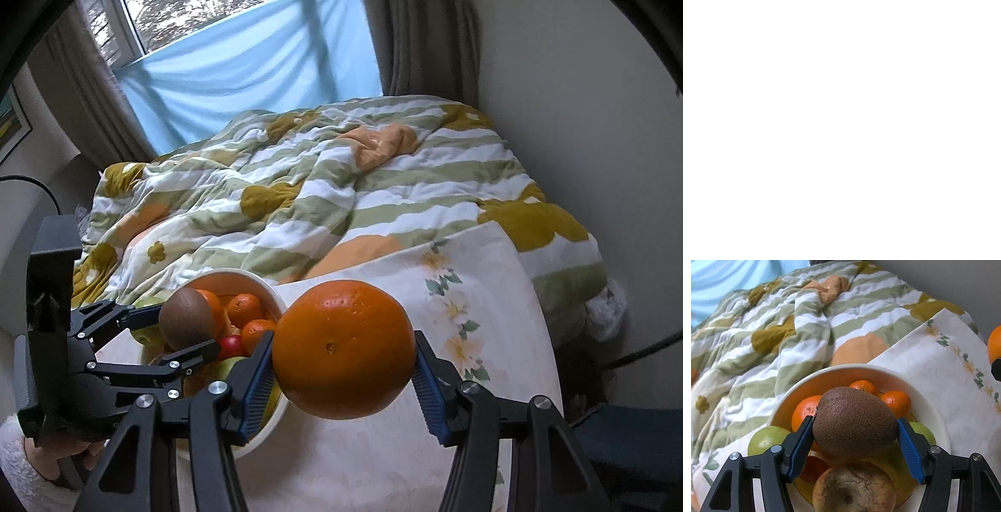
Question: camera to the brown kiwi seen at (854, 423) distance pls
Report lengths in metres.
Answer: 0.095 m

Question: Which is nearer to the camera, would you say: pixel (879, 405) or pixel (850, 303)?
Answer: pixel (879, 405)

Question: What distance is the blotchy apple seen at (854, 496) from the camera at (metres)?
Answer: 0.093 m

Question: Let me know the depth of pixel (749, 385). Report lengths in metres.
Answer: 0.421 m

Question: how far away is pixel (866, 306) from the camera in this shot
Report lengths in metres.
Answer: 0.560 m

